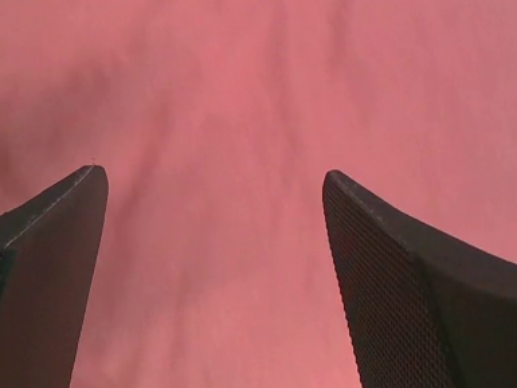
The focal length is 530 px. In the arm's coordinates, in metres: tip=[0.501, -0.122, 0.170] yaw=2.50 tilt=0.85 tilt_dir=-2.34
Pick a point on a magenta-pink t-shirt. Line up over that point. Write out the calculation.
Magenta-pink t-shirt: at (215, 24)
Going straight down, the gripper lands at: (178, 140)
Gap right in the picture: about 0.020 m
Gap up in the picture: about 0.065 m
Picture right, in the arm's axes = (cos(yaw), sin(yaw)) = (cos(2.50), sin(2.50)) = (-0.801, 0.598)
Picture up, in the arm's axes = (-sin(yaw), cos(yaw)) = (-0.598, -0.801)
Move = gap right * picture right + gap up * picture up = 0.020 * (-0.801, 0.598) + 0.065 * (-0.598, -0.801) = (-0.055, -0.040) m
Goal = tip + move = (0.501, -0.122) + (-0.055, -0.040) = (0.446, -0.162) m
Distance to move = sqrt((-0.055)^2 + (-0.040)^2) = 0.068 m
Lined up before the move (within 0.02 m)? 0.068 >= 0.02, so no
